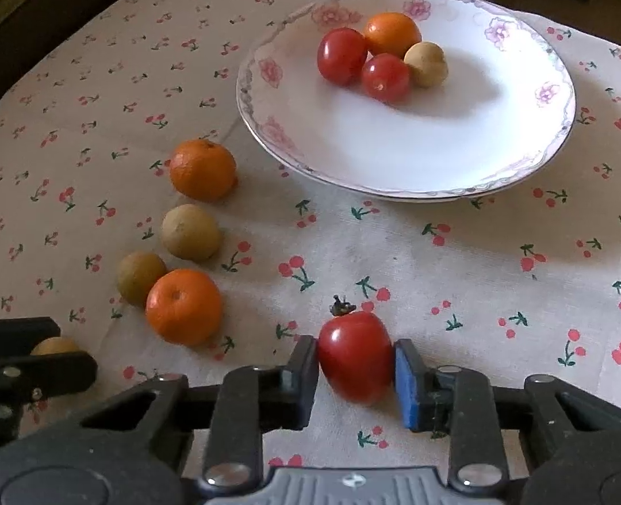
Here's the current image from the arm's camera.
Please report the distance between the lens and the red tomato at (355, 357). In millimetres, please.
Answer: 134 mm
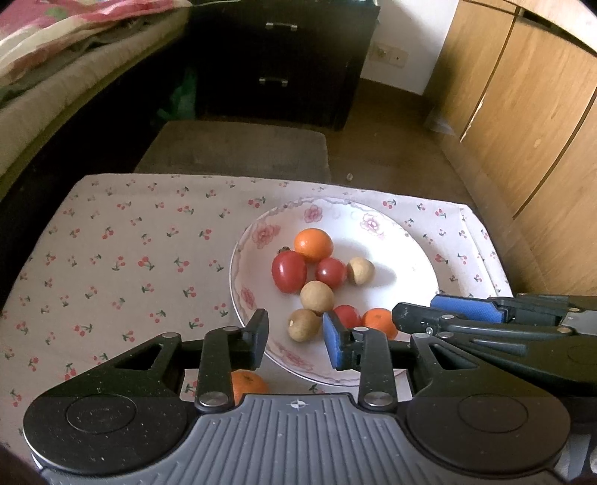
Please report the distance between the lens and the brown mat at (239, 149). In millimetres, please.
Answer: 386 mm
